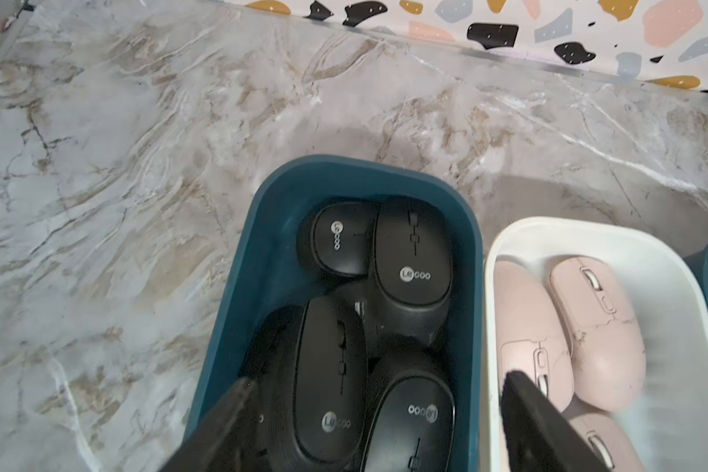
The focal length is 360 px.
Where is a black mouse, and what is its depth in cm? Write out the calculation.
Pixel: (410, 404)
Opposite edges: (366, 420), (452, 430)
Size in the image = sqrt((452 - 366)^2 + (430 - 420)^2) = 87 px
Real size ≈ 5.6 cm
Distance = focal length * real size / size in the image = 360 * 5.6 / 87 = 23.2 cm
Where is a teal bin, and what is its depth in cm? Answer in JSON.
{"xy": [269, 283], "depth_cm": 28.7}
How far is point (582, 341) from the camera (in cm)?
27.3
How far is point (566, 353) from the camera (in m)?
0.27
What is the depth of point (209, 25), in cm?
38.7
